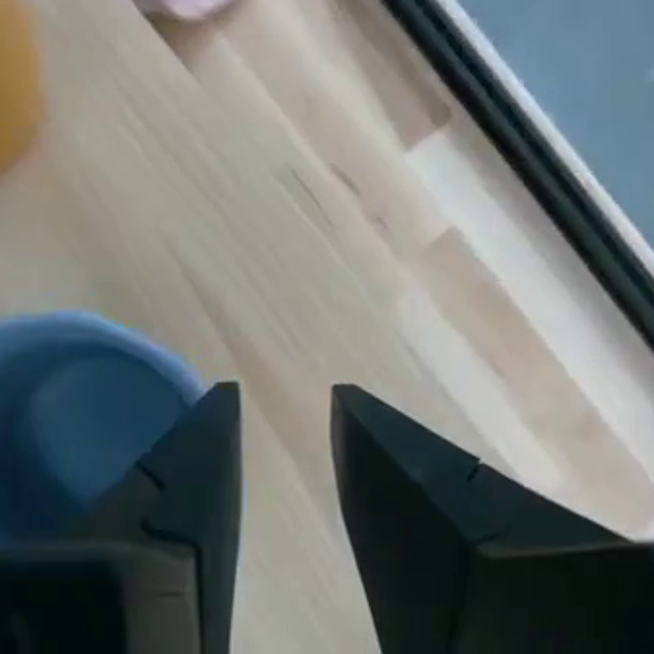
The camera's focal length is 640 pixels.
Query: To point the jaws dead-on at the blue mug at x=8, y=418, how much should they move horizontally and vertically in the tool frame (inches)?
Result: 3.5 inches to the left / 2.2 inches down
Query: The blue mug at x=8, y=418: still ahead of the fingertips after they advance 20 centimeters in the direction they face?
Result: no
